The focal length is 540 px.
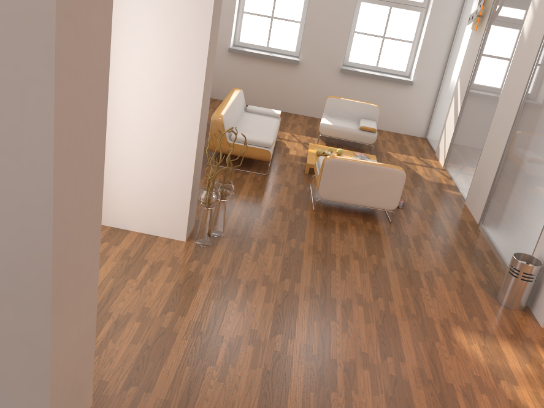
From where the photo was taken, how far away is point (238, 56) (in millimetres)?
10142

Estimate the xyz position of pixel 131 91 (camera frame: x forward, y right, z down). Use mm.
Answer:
(4491, -1167, -937)

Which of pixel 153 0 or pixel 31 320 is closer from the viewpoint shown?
pixel 31 320

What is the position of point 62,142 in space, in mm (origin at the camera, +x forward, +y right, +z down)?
(1993, -773, -229)

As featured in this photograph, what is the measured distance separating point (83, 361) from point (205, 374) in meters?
0.90

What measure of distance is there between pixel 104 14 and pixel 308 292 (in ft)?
9.71

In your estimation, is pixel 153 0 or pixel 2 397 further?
pixel 153 0

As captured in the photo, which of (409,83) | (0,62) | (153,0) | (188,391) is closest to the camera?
(0,62)

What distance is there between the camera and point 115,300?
3950mm

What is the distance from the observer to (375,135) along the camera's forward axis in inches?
336

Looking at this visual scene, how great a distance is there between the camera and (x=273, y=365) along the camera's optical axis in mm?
3591

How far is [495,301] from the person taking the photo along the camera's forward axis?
16.1 feet

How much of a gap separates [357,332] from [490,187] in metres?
3.26

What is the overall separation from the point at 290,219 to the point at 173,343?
2.48 meters

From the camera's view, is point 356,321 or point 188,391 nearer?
point 188,391

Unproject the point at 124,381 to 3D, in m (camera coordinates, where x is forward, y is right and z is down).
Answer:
(3.23, -0.88, 1.06)

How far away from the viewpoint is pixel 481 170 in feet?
22.6

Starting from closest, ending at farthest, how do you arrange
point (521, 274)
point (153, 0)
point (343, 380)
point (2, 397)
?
point (2, 397) → point (343, 380) → point (153, 0) → point (521, 274)

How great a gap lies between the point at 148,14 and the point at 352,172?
2735 millimetres

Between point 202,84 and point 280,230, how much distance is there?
1783mm

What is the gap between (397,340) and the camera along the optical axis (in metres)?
4.11

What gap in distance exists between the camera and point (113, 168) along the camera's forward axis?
4767mm

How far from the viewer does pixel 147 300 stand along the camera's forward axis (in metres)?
4.02
